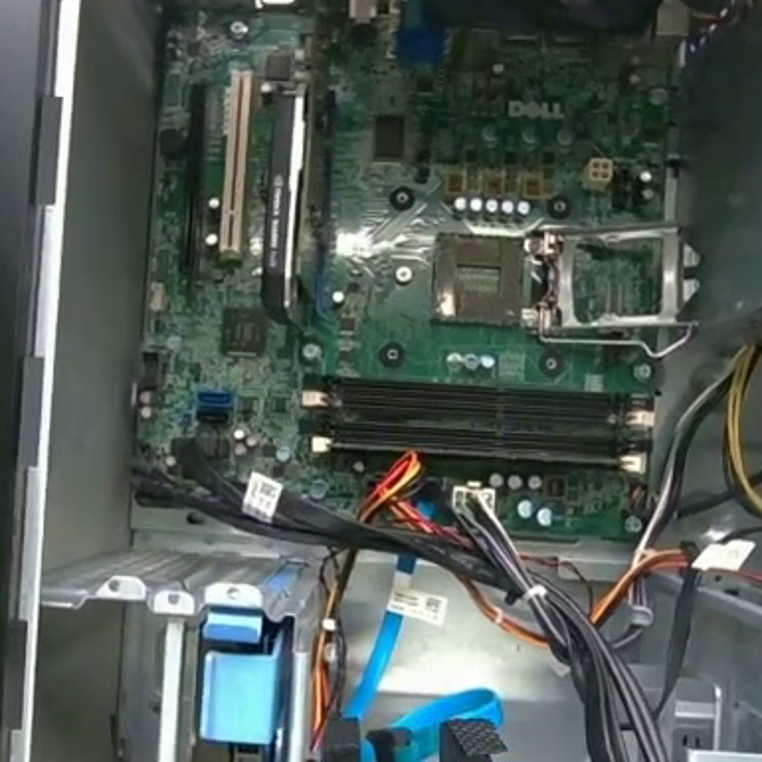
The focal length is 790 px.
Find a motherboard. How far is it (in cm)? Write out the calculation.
Location: (412, 242)
Edge pixels: (150, 229), (670, 280)
Apparent size = √((670 − 150)² + (280 − 229)²) = 522 px
Physical size ≈ 24.3 cm
Distance from the camera = focal length × physical size ÷ apparent size = 790 × 24.3 ÷ 522 = 36.8 cm
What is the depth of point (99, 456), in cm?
33.0
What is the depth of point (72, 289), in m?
0.288
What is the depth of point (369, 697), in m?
0.326
